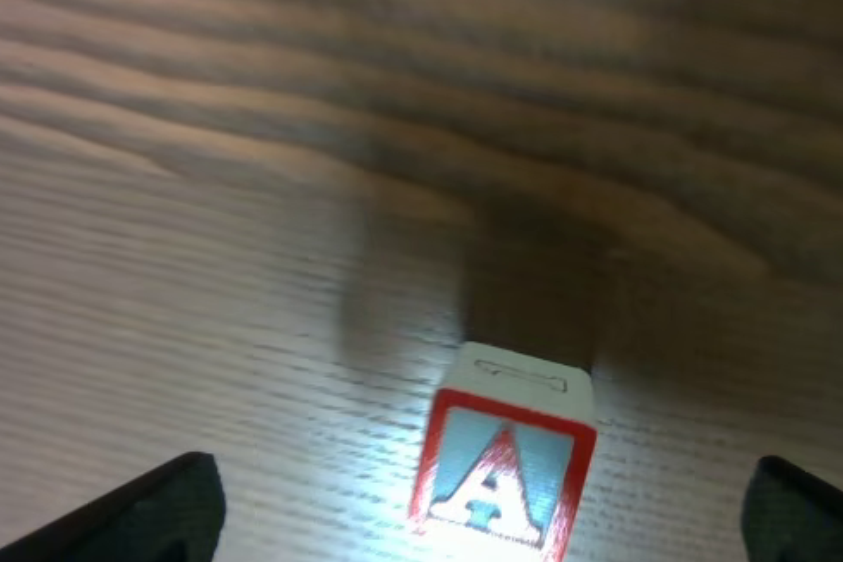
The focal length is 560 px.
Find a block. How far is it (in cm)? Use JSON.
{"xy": [511, 438], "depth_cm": 9.7}
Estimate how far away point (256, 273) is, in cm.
13.2
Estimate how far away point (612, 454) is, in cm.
12.7
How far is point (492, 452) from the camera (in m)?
0.098
